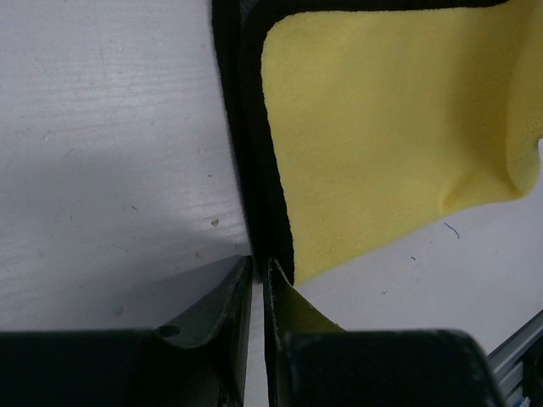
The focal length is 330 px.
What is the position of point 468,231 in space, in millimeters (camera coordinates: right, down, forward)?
(145, 19, 249)

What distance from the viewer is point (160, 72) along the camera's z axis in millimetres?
123

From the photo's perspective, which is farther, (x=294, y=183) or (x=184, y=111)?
(x=294, y=183)

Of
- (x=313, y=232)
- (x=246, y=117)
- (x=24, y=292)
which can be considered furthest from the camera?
(x=313, y=232)

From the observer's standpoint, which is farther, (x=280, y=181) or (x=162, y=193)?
(x=280, y=181)

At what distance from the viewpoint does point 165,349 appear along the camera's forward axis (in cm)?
3.3

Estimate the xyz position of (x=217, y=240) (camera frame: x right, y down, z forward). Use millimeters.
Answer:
(-26, 15, 144)

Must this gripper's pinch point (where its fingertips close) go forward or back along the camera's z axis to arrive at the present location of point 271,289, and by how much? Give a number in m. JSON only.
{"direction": "back", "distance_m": 0.043}

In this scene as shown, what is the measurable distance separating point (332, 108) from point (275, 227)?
2.55 inches

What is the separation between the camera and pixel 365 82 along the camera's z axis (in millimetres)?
168

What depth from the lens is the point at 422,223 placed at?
216 millimetres

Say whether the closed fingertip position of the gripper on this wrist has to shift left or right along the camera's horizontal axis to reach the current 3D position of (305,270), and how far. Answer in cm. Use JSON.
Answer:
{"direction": "right", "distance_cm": 2.3}

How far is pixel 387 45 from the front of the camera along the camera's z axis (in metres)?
0.171

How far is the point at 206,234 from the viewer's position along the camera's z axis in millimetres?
141

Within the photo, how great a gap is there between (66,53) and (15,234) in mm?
61

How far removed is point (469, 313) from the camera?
266 mm

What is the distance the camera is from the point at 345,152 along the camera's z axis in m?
0.169

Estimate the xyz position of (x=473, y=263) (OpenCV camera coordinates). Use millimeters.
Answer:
(154, 45, 258)

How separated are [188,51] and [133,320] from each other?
0.107m

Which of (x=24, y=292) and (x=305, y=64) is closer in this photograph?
(x=24, y=292)

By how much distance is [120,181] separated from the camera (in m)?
0.121

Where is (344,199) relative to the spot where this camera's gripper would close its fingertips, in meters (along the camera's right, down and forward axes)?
(0.044, -0.028, 0.027)

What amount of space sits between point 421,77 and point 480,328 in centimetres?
21.9

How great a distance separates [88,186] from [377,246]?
0.506 feet

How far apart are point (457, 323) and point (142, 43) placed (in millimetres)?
281

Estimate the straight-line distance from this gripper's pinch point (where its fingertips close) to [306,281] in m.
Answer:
0.037

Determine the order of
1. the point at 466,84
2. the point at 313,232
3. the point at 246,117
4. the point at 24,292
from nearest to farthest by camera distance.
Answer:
the point at 24,292 < the point at 246,117 < the point at 313,232 < the point at 466,84
